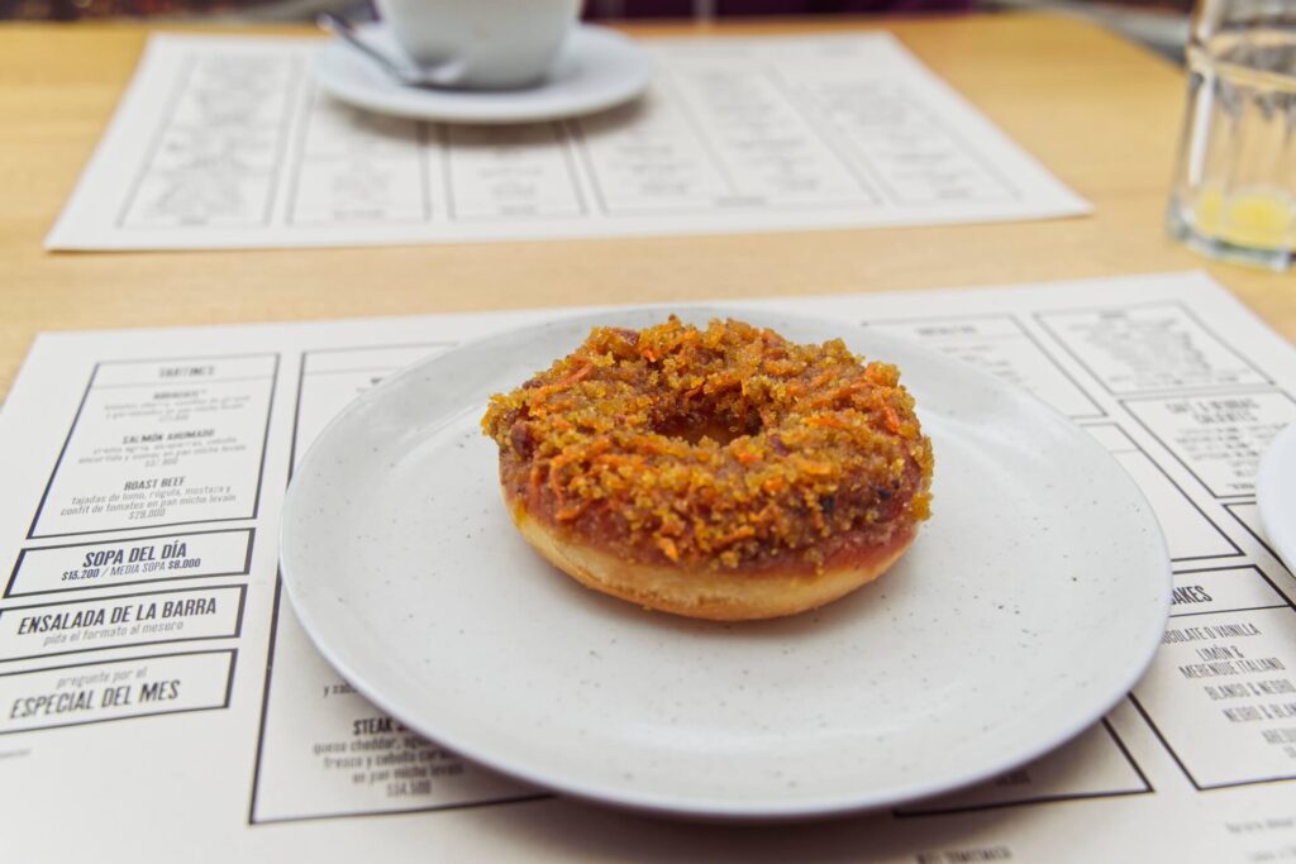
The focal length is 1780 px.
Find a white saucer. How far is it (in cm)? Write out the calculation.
Pixel: (556, 98)
Opposite edges: (320, 85), (647, 79)
Span in the image = √((647 − 320)² + (85 − 79)²) = 327 px
Physical span ≈ 13.0 cm
Distance = focal length × physical span / span in the image = 1780 × 13.0 / 327 = 70.8 cm
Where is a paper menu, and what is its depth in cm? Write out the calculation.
Pixel: (560, 173)
Opposite edges: (86, 173), (1058, 181)
Span in the image = √((1058 − 86)² + (181 − 173)²) = 972 px
Physical span ≈ 37.6 cm
Distance = focal length × physical span / span in the image = 1780 × 37.6 / 972 = 68.9 cm
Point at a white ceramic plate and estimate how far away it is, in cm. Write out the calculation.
Pixel: (730, 692)
Opposite edges: (289, 582), (1157, 628)
Span in the image = √((1157 − 289)² + (628 − 582)²) = 869 px
Physical span ≈ 21.2 cm
Distance = focal length × physical span / span in the image = 1780 × 21.2 / 869 = 43.4 cm
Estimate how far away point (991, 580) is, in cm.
45.1
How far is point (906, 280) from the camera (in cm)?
60.6
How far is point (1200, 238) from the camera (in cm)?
63.0
